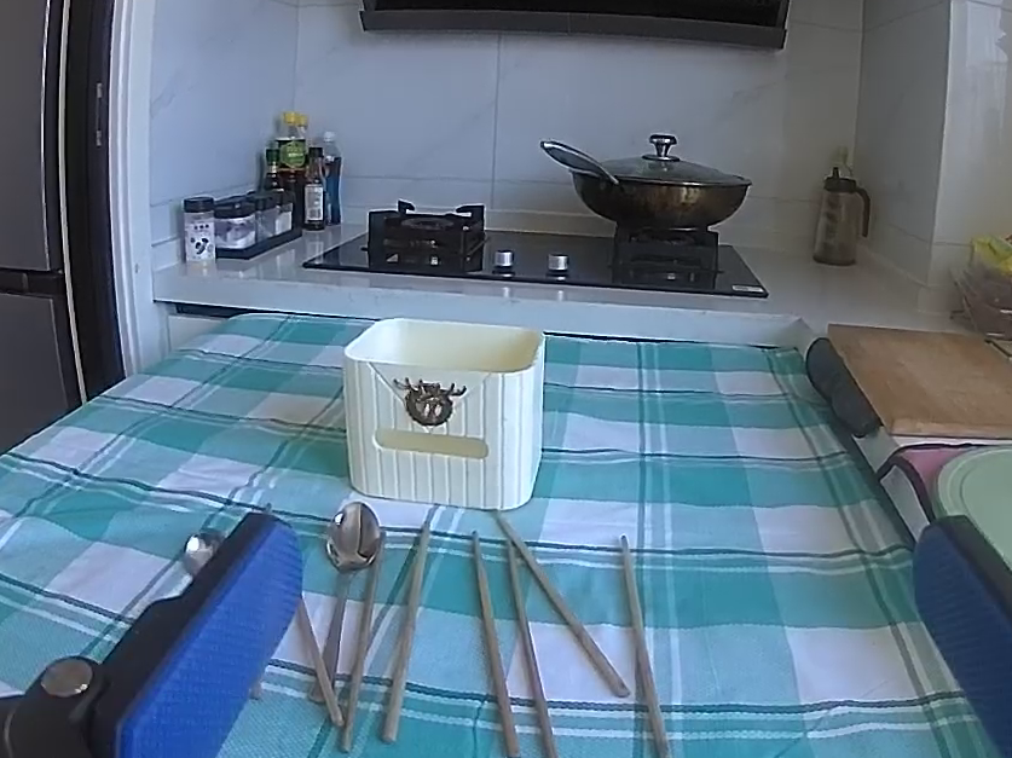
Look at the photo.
foreground pick, the wooden cutting board vs the cream ribbed utensil box	The cream ribbed utensil box.
object width the cream ribbed utensil box	16.2cm.
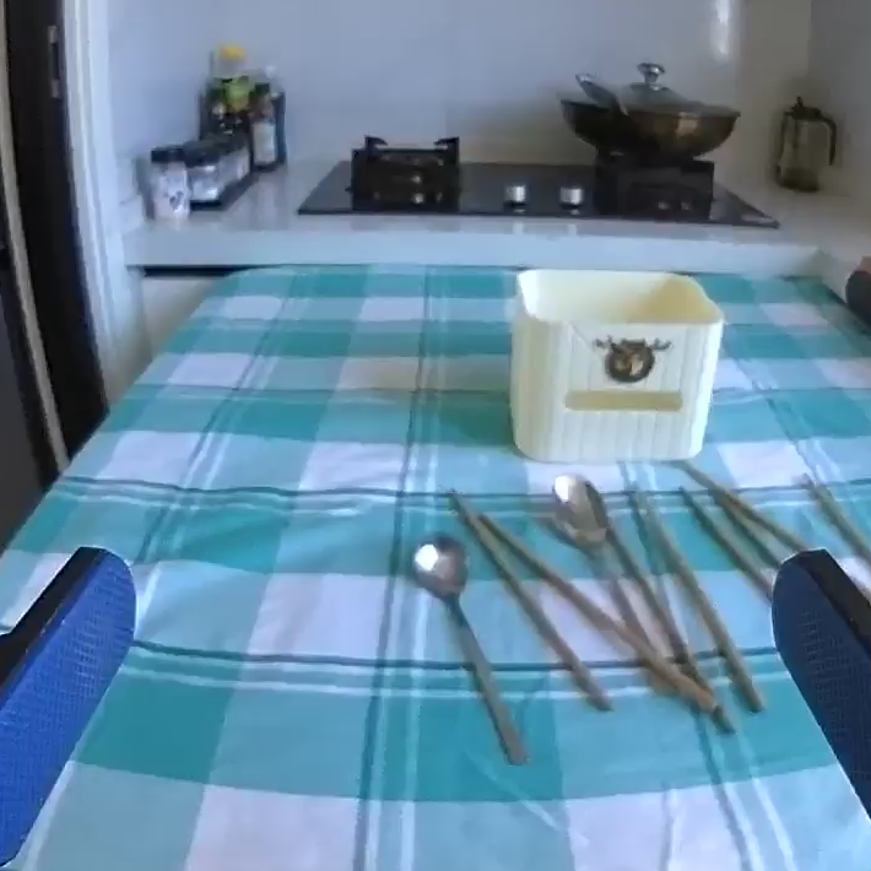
foreground pick, the spoon at (441, 566) vs the cream ribbed utensil box	The spoon.
